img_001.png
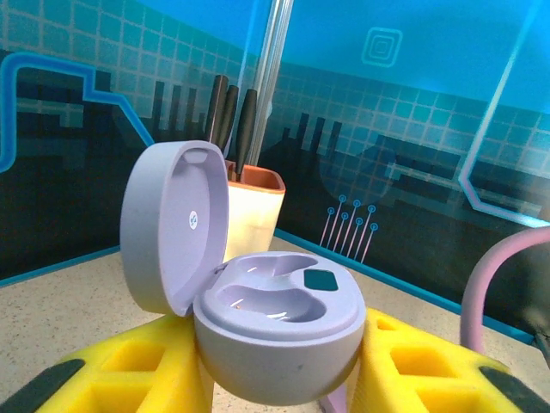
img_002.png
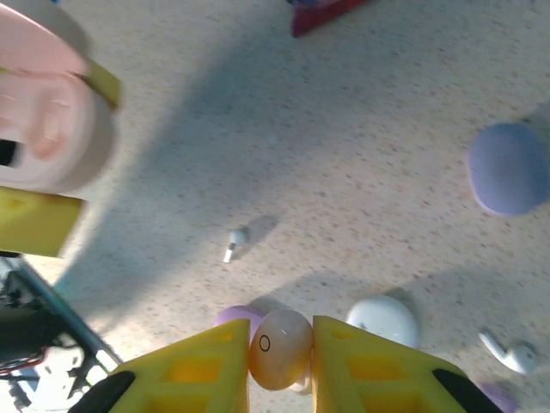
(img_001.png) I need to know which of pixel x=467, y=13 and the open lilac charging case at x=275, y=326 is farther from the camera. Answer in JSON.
{"answer": "pixel x=467, y=13"}
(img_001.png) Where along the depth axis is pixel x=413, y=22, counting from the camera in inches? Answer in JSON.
{"answer_in": 27.0}
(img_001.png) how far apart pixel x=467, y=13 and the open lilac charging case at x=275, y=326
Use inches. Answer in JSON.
{"answer_in": 31.3}
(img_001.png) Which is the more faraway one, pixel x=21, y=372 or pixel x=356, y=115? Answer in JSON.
{"answer": "pixel x=356, y=115"}
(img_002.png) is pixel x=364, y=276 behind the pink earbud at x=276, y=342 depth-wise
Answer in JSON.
{"answer": true}
